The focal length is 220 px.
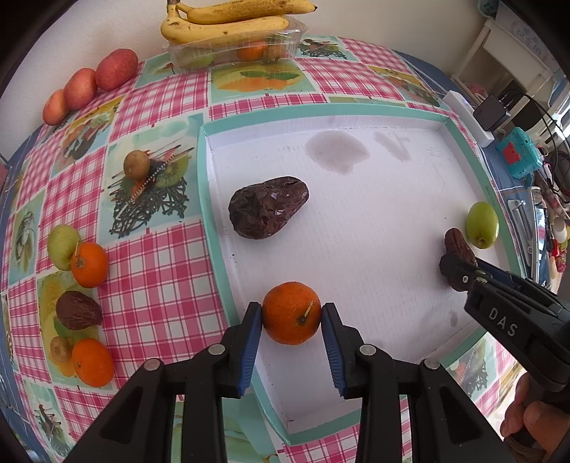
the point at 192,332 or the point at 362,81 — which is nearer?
the point at 192,332

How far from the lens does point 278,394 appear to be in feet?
0.40

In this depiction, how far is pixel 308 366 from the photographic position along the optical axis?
129mm

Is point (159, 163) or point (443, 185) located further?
point (443, 185)

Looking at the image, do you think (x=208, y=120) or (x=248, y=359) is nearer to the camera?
(x=248, y=359)

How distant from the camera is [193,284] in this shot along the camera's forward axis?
13.8cm

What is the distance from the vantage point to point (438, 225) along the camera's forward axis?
16.7 cm

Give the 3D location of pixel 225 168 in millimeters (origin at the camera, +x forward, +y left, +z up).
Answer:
(158, 50, 65)

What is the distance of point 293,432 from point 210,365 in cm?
9.1

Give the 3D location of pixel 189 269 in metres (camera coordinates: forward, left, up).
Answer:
(0.140, 0.068, -0.013)

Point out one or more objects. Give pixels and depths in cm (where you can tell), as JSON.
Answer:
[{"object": "orange mandarin", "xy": [291, 312], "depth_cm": 10.9}, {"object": "clear plastic box", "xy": [234, 49]}, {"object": "white tray", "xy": [356, 118], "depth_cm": 17.3}, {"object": "checked tablecloth", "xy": [160, 270], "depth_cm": 13.7}]

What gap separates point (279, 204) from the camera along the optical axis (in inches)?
4.91

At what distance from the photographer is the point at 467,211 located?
178 mm

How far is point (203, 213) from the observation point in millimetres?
119

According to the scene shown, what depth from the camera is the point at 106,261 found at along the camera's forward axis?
124 mm

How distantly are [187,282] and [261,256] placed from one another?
0.05 metres

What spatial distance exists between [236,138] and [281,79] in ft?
0.37

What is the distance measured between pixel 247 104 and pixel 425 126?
0.21 metres
